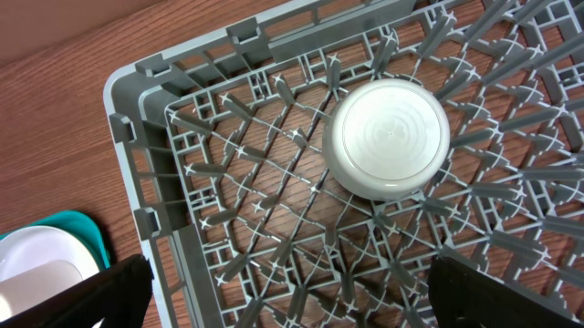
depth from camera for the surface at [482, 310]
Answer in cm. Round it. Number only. 7
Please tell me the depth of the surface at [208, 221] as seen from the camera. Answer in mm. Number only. 337
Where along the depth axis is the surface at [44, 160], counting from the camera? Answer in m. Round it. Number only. 0.40
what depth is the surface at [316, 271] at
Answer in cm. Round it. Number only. 34
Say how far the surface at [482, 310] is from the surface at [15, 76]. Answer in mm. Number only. 582
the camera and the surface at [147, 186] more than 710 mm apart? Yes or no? No.
